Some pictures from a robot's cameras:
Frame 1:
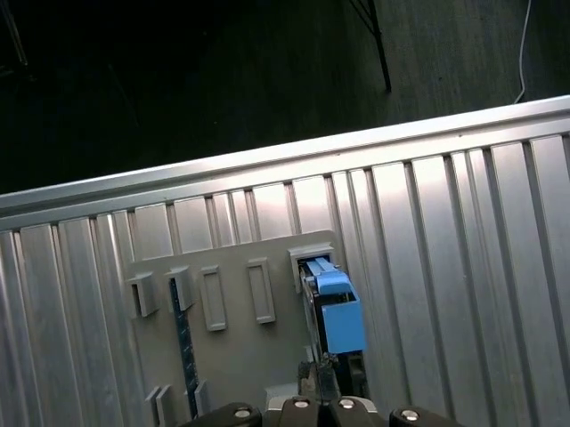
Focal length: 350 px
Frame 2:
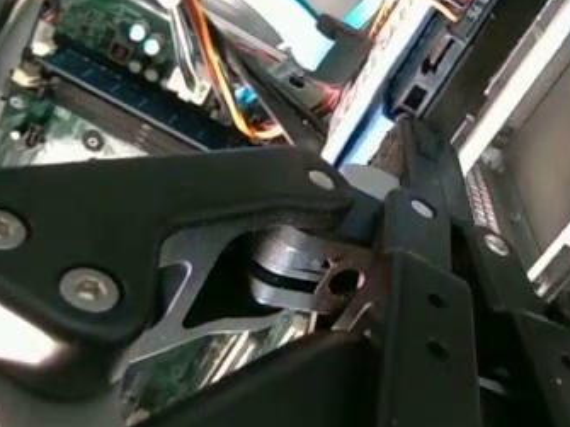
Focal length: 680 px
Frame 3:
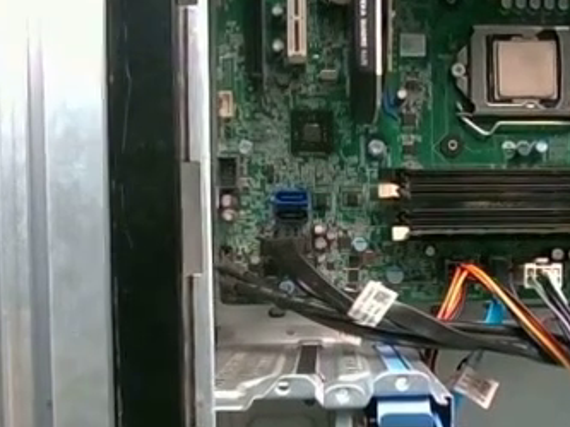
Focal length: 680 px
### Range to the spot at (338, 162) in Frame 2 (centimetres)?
23.1

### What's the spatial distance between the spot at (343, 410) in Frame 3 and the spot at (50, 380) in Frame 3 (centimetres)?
21.4

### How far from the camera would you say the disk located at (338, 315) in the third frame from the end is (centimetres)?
18.7

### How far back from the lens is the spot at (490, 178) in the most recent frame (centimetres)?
33.4

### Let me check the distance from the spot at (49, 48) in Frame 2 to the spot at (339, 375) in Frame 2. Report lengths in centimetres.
30.8

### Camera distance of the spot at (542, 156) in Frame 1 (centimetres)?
34.3

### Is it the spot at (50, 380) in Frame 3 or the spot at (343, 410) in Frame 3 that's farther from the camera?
spot at (50, 380) in Frame 3

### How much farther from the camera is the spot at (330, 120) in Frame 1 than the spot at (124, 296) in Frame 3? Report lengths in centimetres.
96.5

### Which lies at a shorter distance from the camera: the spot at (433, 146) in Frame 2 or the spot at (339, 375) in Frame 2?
spot at (339, 375) in Frame 2

